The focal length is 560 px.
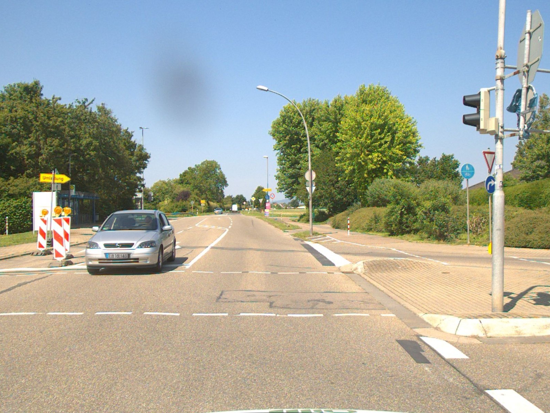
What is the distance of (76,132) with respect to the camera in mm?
49296

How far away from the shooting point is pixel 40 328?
693 cm

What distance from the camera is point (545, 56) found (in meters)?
7.12

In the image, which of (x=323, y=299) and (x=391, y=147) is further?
(x=391, y=147)

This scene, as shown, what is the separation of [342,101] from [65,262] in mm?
54301

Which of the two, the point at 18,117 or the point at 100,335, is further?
the point at 18,117

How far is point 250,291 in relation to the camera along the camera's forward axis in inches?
393

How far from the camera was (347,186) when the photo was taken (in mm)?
57413

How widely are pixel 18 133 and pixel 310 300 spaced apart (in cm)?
3721

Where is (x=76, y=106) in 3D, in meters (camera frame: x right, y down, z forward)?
(-19.74, -9.45, 55.48)

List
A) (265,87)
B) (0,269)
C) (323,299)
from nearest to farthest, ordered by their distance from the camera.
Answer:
(323,299) → (0,269) → (265,87)

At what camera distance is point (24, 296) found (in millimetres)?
9375

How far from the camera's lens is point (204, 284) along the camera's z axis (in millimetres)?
11000

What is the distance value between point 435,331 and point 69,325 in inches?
183

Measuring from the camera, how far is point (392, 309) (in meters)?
8.36

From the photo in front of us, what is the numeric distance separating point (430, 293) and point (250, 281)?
3.59 m

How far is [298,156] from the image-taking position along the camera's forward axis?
222 ft

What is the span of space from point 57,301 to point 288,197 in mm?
63127

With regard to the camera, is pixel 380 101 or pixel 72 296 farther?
pixel 380 101

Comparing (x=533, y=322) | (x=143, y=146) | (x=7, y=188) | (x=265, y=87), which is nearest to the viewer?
(x=533, y=322)

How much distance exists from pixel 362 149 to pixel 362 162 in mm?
1269

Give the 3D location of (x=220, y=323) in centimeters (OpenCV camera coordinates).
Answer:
(-72, 147, 736)

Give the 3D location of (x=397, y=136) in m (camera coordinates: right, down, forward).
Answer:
(11.64, -6.29, 52.38)
